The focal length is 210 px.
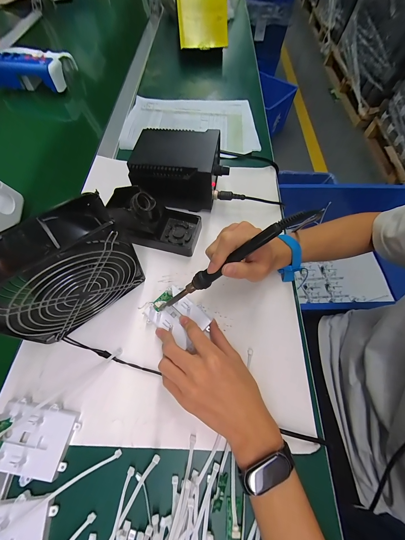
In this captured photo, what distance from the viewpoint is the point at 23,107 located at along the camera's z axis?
0.601 metres

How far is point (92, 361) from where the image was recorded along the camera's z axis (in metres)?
0.278

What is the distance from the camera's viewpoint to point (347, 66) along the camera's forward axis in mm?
1753

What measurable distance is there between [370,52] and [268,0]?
2.324 feet

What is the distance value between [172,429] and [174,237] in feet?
0.885

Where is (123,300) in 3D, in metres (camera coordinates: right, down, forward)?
(-0.122, 0.047, 0.327)

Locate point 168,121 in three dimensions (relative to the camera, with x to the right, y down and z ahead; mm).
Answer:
(-85, -374, 534)

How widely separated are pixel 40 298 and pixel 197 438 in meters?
0.230

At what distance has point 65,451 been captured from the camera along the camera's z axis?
0.237 meters

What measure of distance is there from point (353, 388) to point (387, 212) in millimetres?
309

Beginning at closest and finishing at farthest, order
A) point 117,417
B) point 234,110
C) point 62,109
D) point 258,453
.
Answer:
point 258,453
point 117,417
point 234,110
point 62,109

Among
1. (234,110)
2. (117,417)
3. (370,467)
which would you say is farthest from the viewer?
(234,110)

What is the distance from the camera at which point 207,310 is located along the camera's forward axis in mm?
319

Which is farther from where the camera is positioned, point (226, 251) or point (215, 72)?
point (215, 72)

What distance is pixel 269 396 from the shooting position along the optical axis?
272 mm

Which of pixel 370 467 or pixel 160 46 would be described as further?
pixel 160 46

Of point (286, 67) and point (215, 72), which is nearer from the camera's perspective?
point (215, 72)

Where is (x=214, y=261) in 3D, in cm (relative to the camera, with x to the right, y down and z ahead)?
(1.4, -0.9, 24.0)

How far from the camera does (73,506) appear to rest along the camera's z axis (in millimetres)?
217

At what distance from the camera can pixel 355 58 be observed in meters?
1.371

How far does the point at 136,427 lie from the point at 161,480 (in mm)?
59

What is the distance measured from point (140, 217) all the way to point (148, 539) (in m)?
0.363

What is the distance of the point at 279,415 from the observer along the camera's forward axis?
0.859 ft
